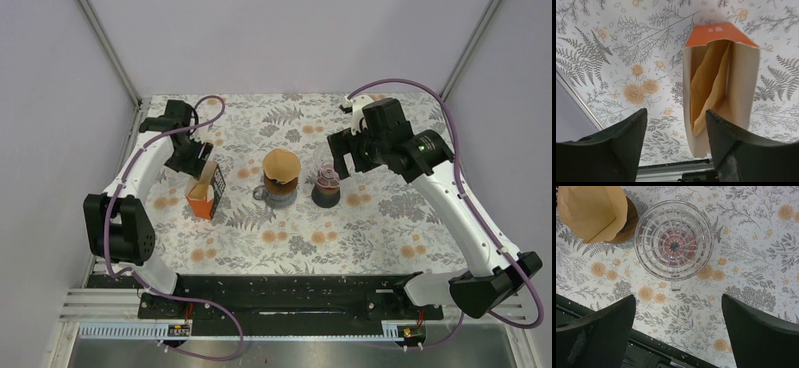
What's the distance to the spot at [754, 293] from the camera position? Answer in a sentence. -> Along the camera's viewing axis, the spot at [754, 293] is 417 mm out.
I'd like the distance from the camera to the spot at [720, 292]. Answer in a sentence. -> Seen from the camera, the spot at [720, 292] lies at a depth of 418 mm.
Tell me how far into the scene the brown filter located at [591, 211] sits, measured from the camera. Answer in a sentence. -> By my estimate, the brown filter located at [591, 211] is 255 mm from the camera.
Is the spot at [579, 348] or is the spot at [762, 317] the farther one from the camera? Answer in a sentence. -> Between the spot at [579, 348] and the spot at [762, 317], the object deeper in the scene is the spot at [762, 317].
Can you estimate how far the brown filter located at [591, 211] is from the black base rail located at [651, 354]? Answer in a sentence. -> The black base rail located at [651, 354] and the brown filter located at [591, 211] are 389 mm apart.
